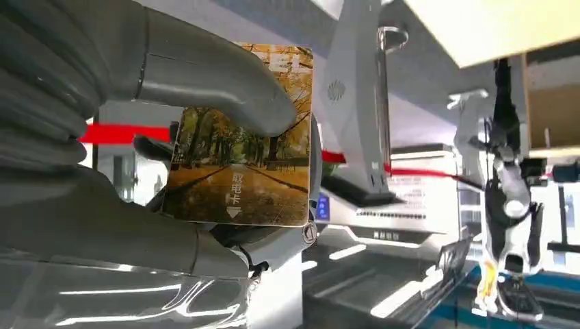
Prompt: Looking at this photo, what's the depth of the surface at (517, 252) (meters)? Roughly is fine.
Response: 1.3

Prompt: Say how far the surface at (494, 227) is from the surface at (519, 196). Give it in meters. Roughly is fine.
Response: 0.2

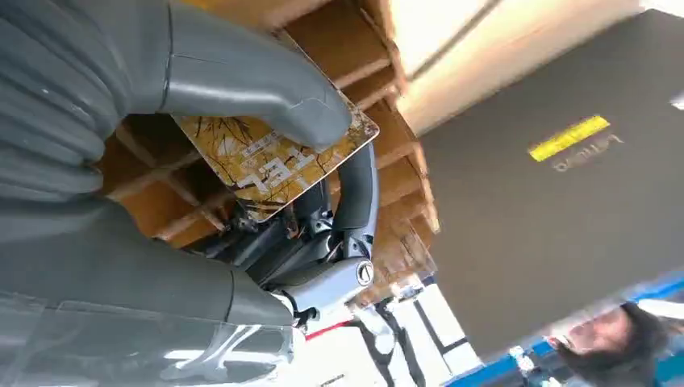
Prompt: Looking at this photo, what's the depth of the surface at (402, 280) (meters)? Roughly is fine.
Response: 0.2

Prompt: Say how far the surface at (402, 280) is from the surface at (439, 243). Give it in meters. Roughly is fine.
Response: 0.1

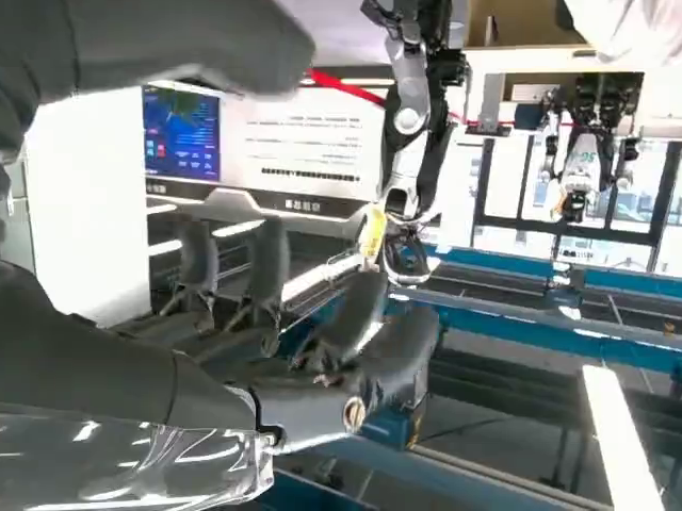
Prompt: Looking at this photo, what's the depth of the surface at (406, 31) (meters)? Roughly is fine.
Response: 1.2

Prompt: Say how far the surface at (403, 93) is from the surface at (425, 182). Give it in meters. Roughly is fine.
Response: 0.3

